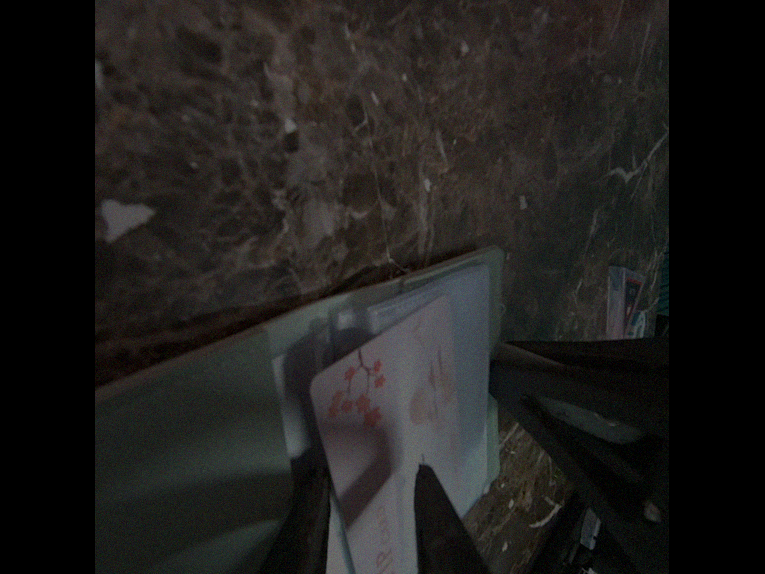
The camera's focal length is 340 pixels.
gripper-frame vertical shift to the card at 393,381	Up 21 mm.
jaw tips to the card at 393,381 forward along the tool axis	16 mm.
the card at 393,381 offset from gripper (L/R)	Right 8 mm.
